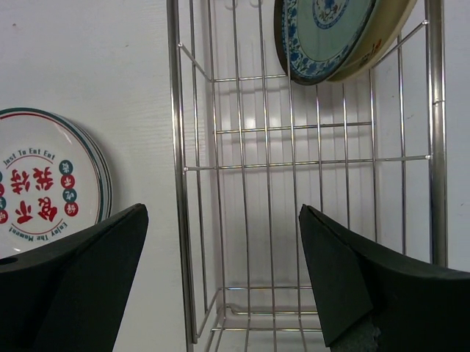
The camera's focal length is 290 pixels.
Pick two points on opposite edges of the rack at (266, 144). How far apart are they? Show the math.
True size ≈ 17.9 cm
Opposite edges: (175, 176), (446, 172)
Size in pixels = sqrt((446 - 175)^2 + (176 - 172)^2) = 271 px
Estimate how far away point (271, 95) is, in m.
0.323
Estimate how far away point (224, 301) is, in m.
0.345
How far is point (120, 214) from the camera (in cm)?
12.4
